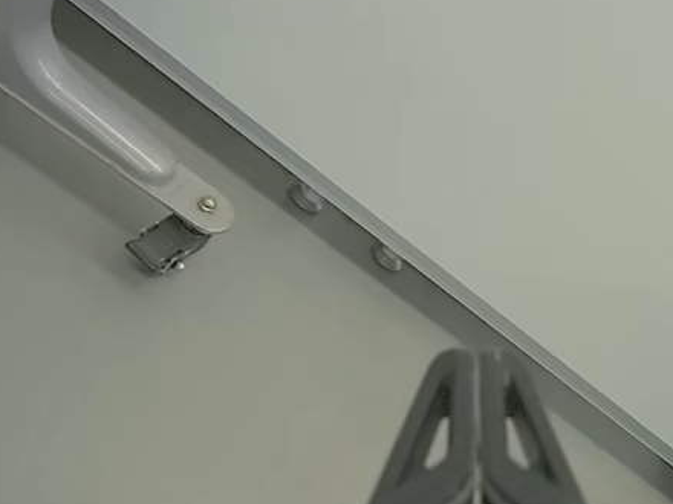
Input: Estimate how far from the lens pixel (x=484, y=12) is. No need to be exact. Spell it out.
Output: fifty-nine centimetres
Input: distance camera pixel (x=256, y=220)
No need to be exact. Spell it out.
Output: seventy-six centimetres
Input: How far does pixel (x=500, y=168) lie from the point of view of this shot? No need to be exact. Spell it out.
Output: sixty-six centimetres
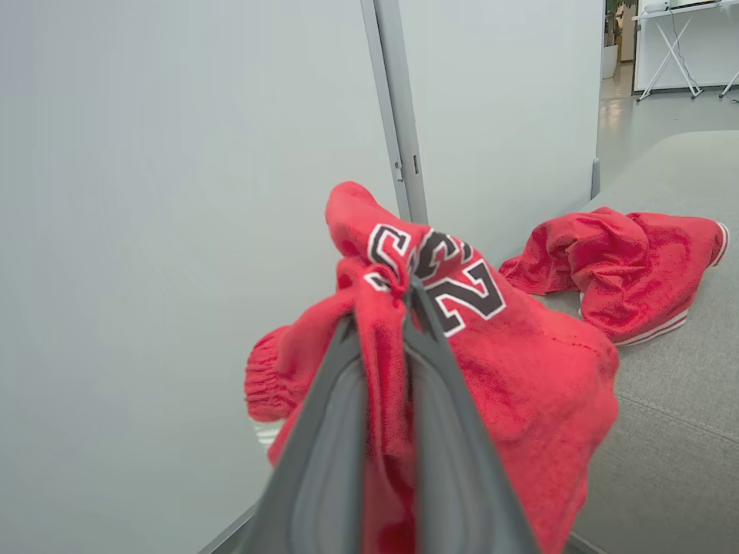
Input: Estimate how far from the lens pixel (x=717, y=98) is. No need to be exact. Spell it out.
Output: three hundred two centimetres
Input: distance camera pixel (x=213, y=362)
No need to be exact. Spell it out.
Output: fifty-two centimetres
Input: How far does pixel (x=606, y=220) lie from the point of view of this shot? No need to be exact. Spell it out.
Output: forty-one centimetres
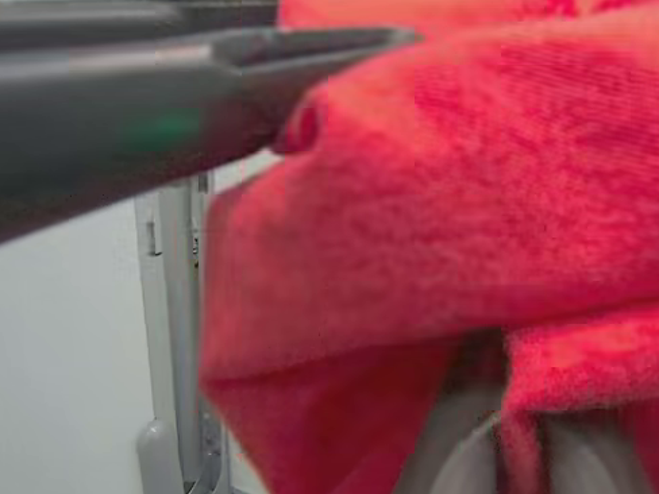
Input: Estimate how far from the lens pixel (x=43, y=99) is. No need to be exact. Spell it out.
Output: ten centimetres
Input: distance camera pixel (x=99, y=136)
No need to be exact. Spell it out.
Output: ten centimetres
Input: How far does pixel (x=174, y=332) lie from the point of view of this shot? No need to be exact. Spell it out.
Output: eighty-three centimetres
